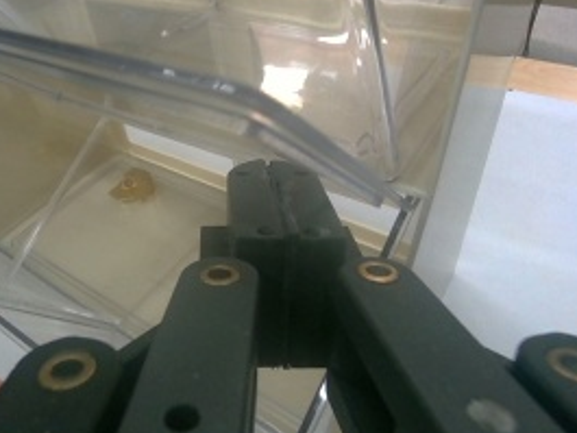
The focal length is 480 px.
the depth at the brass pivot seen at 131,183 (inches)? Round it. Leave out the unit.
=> 13
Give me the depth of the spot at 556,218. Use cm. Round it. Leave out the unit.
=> 31
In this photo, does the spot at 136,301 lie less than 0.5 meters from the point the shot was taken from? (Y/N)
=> Y
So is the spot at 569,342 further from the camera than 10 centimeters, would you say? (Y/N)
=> N
